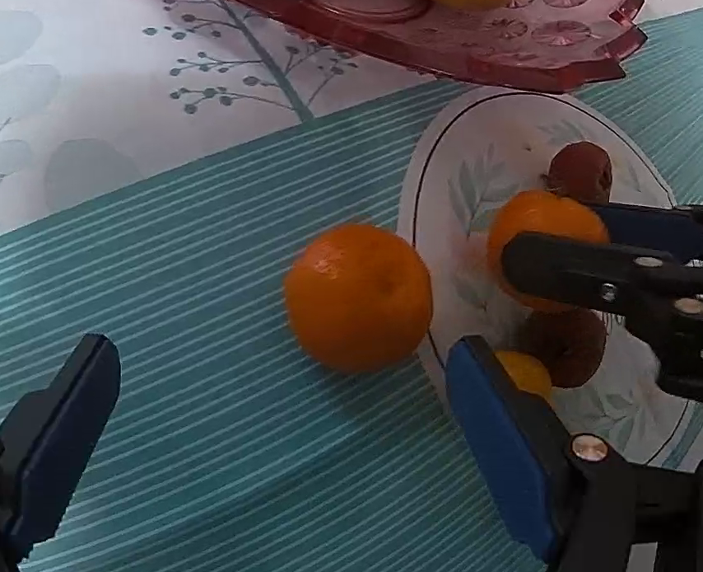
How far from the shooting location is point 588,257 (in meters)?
0.128

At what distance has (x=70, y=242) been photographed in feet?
0.492

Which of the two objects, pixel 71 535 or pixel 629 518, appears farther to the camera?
pixel 71 535

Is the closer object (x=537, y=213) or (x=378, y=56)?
(x=378, y=56)

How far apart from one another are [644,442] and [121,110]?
27.4 cm

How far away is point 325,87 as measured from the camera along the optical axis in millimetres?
200

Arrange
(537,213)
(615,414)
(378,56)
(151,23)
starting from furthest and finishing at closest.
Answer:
(615,414) → (151,23) → (537,213) → (378,56)

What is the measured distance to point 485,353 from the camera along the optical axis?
0.113 m

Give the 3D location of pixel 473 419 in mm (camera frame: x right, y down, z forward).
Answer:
(27, 30, 107)

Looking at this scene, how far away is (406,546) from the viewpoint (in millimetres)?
161

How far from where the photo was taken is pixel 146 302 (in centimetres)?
15.5

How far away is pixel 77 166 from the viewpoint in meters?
0.157

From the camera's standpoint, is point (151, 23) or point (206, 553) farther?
point (151, 23)

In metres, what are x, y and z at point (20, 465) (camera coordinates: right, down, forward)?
(-0.052, 0.032, 0.067)

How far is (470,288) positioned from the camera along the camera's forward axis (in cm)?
19.6

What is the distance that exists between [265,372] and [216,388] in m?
0.017

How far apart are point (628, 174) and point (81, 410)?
28.2 cm

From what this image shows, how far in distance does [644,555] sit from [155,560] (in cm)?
21.8

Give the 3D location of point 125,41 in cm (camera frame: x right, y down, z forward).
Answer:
(-9.2, -9.9, 17.6)

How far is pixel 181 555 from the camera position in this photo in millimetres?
137

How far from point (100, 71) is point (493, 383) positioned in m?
0.178

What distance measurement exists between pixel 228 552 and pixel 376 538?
4.9 cm

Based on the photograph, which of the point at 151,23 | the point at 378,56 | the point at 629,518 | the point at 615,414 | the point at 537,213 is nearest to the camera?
the point at 629,518
